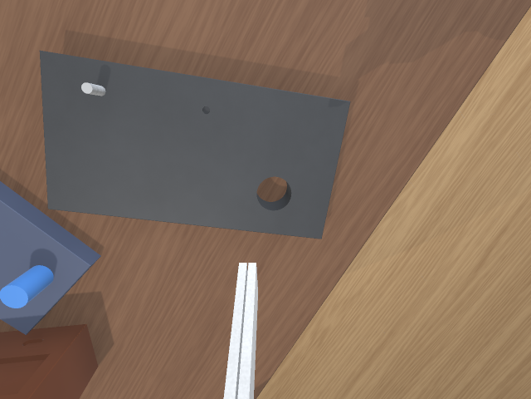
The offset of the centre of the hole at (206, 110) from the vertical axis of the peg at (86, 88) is 7.4cm.
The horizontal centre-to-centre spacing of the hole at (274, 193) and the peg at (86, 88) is 14.5cm.
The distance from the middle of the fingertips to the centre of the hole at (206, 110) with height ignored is 7.4cm.
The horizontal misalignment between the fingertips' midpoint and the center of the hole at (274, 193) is 2.2cm.
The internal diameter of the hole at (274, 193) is 2.8cm.
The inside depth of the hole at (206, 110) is 0.3cm.
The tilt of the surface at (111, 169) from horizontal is 0°.
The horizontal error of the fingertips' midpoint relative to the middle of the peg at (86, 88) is 13.0cm.
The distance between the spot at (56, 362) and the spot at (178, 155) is 19.8cm.
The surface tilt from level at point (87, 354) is 90°.
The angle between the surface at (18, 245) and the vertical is 90°.
